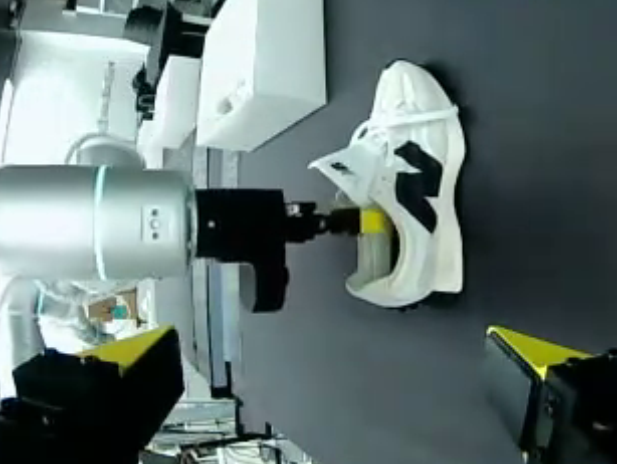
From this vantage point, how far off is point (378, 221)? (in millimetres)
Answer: 427 mm.
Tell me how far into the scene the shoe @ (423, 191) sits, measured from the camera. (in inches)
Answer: 17 in.
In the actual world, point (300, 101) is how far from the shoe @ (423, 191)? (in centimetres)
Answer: 35 cm.
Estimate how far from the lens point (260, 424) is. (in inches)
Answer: 82 in.
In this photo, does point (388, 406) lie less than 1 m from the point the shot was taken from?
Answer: Yes.
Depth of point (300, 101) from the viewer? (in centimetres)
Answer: 70 cm.
